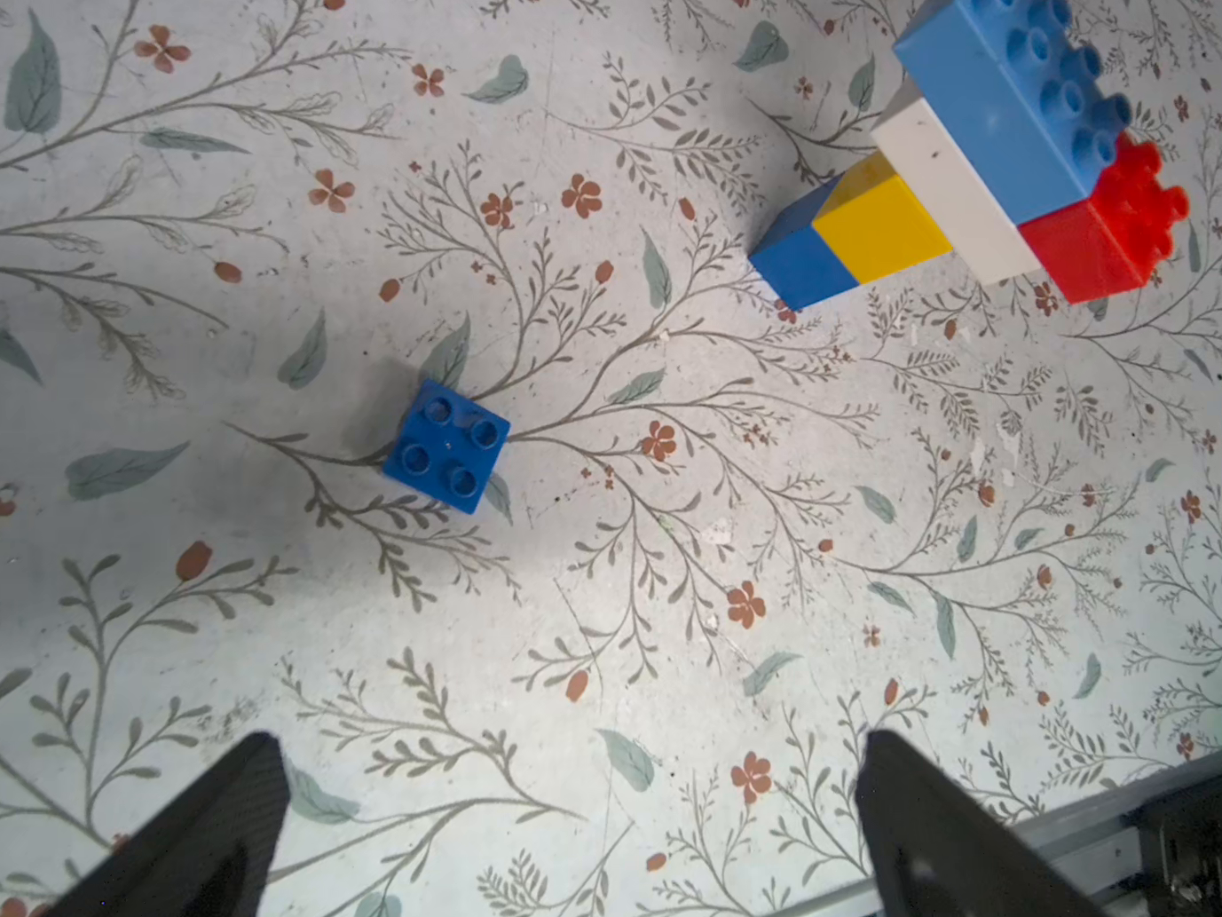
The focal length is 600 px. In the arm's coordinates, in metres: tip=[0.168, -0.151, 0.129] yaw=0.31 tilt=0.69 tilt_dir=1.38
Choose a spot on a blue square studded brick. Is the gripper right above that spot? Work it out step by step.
Blue square studded brick: at (453, 435)
Where the gripper would land: (439, 623)
Error right in the picture ≈ -0.001 m
Error up in the picture ≈ 0.058 m
Picture right, in the arm's axes = (cos(yaw), sin(yaw)) = (cos(0.31), sin(0.31)) = (0.952, 0.305)
Picture up, in the arm's axes = (-sin(yaw), cos(yaw)) = (-0.305, 0.952)
Move = error right * picture right + error up * picture up = -0.001 * (0.952, 0.305) + 0.058 * (-0.305, 0.952) = (-0.019, 0.055) m
Goal = tip + move = (0.168, -0.151) + (-0.019, 0.055) = (0.149, -0.096) m
Length of the move = sqrt((-0.019)^2 + 0.055^2) = 0.058 m
Lined up (within 0.02 m)? 0.058 >= 0.02, so no
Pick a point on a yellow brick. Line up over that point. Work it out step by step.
Yellow brick: at (872, 220)
Where the gripper would land: (439, 623)
Error right in the picture ≈ 0.136 m
Error up in the picture ≈ 0.130 m
Picture right, in the arm's axes = (cos(yaw), sin(yaw)) = (cos(0.31), sin(0.31)) = (0.952, 0.305)
Picture up, in the arm's axes = (-sin(yaw), cos(yaw)) = (-0.305, 0.952)
Move = error right * picture right + error up * picture up = 0.136 * (0.952, 0.305) + 0.130 * (-0.305, 0.952) = (0.090, 0.165) m
Goal = tip + move = (0.168, -0.151) + (0.090, 0.165) = (0.258, 0.014) m
Length of the move = sqrt(0.090^2 + 0.165^2) = 0.188 m
Lined up to begin with (within 0.02 m)? 0.188 >= 0.02, so no
